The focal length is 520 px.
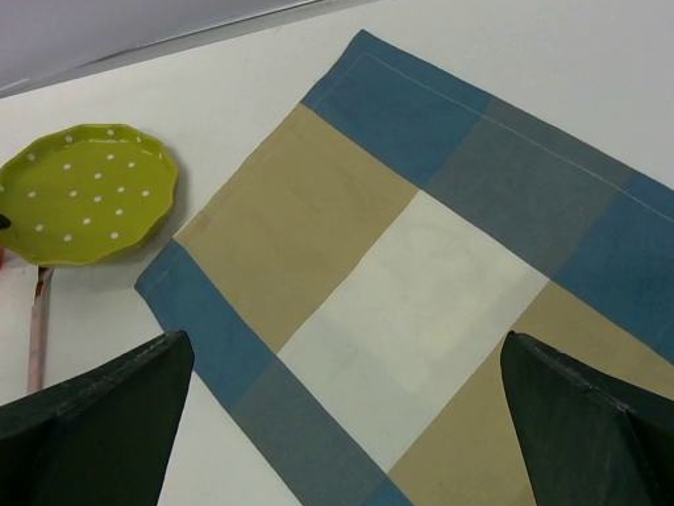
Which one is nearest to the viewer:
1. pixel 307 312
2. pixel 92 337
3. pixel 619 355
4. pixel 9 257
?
pixel 619 355

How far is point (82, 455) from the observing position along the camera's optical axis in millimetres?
89

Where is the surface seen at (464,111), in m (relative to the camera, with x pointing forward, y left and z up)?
(0.479, -0.117, 0.130)

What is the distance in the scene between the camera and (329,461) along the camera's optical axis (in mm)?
406

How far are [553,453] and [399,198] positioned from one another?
372 mm

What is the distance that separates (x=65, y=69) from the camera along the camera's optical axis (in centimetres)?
76.4

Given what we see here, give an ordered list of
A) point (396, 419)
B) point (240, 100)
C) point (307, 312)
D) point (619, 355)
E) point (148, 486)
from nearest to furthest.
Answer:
point (148, 486), point (619, 355), point (396, 419), point (307, 312), point (240, 100)

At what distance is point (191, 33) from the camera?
2.234 ft

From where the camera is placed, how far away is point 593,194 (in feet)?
1.338

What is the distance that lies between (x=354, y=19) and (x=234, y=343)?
1.214 feet

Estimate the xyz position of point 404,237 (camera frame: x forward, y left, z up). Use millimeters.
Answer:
(452, -59, 13)

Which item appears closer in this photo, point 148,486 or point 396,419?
point 148,486

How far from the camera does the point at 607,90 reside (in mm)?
436

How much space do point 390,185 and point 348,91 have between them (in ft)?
0.408

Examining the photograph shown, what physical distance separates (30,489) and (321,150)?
0.467 m

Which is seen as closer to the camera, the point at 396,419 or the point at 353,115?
the point at 396,419

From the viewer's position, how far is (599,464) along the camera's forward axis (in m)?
0.088

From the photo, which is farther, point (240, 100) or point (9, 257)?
point (9, 257)

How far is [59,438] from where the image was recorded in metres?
0.082

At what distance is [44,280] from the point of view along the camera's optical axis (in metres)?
0.599

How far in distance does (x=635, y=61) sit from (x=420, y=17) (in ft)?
0.693

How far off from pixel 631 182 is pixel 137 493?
0.412 m

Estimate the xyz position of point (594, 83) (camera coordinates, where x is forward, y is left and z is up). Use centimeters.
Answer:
(44.3, -22.1, 14.5)
